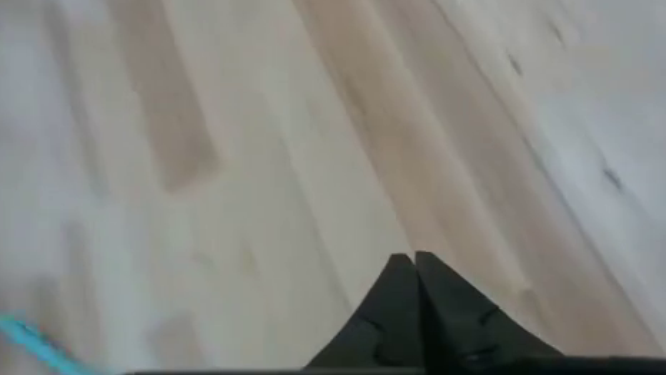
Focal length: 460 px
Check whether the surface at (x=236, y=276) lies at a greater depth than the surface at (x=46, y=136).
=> no
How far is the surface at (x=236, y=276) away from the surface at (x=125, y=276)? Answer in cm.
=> 7.8 cm
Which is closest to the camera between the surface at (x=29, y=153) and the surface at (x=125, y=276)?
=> the surface at (x=125, y=276)
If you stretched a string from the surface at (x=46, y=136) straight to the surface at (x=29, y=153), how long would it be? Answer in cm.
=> 1.9 cm
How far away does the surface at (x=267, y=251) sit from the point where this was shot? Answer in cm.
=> 25.9 cm
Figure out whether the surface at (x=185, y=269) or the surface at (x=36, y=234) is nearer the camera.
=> the surface at (x=185, y=269)
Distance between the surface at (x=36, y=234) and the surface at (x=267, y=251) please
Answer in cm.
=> 17.6 cm
